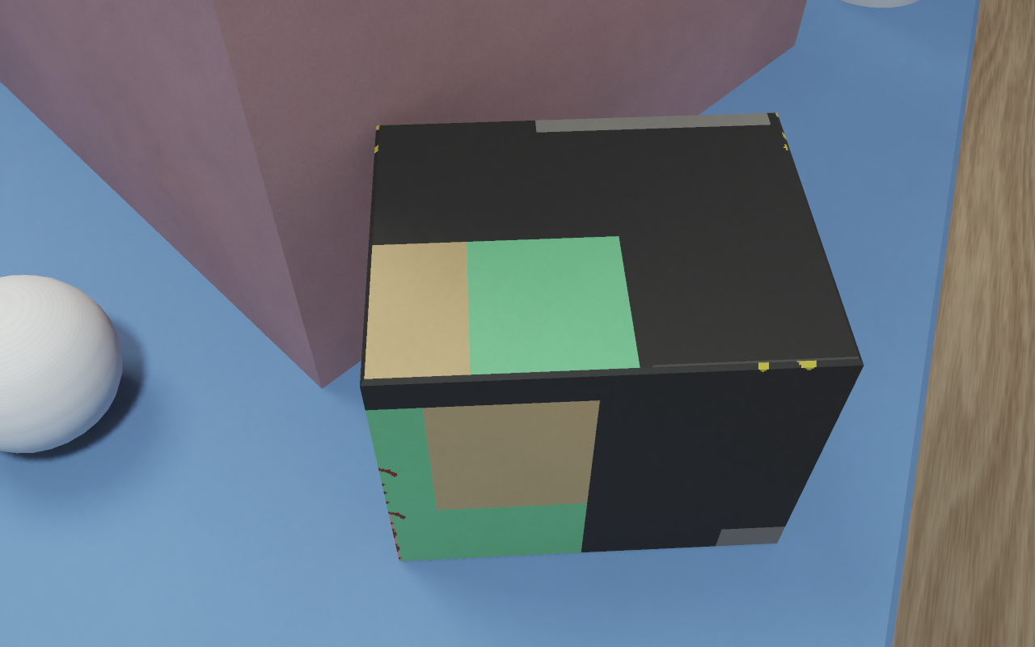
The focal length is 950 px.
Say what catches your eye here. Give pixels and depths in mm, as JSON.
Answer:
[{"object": "box", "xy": [596, 335], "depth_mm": 158}]

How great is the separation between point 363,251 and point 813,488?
116 millimetres

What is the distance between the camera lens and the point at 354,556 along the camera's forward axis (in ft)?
0.677

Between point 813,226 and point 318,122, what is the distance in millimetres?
95

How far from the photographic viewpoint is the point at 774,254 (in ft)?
0.557

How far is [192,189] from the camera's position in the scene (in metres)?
0.218

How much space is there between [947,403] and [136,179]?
2.905 feet

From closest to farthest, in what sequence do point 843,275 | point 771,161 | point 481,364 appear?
point 481,364
point 771,161
point 843,275

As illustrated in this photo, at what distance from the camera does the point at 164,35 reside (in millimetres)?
174

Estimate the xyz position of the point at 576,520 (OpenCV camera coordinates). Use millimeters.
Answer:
(12, 40, 194)

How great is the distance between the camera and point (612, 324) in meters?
0.160

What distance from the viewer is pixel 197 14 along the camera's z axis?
157 mm

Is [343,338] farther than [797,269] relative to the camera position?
Yes

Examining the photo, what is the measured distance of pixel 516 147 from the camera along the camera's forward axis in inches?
7.38

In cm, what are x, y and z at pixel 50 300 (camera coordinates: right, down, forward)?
(-10.0, -0.5, 20.4)

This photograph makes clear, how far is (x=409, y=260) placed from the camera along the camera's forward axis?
169 millimetres

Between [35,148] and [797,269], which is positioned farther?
[35,148]

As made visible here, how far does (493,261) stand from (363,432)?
75 millimetres
